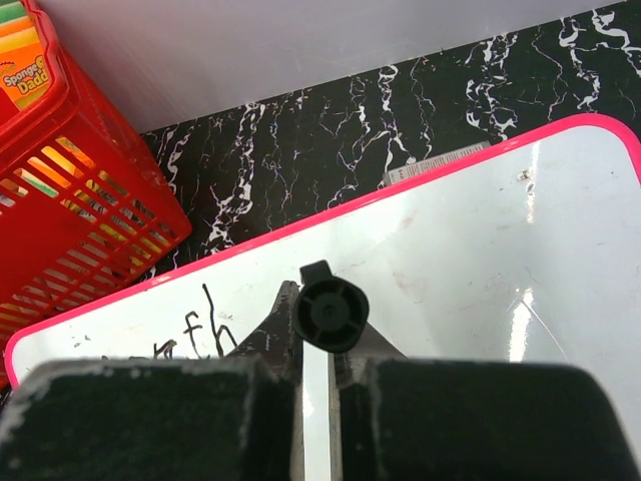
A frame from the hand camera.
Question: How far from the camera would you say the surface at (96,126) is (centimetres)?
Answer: Maybe 37.0 centimetres.

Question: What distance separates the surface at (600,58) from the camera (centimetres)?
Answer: Roughly 43.4 centimetres.

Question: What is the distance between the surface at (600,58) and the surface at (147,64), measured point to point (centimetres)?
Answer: Best guess: 58.6 centimetres.

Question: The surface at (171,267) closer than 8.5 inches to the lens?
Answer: Nope

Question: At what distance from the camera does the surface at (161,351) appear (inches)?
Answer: 10.0 inches.

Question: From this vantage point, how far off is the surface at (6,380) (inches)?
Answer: 19.9 inches.

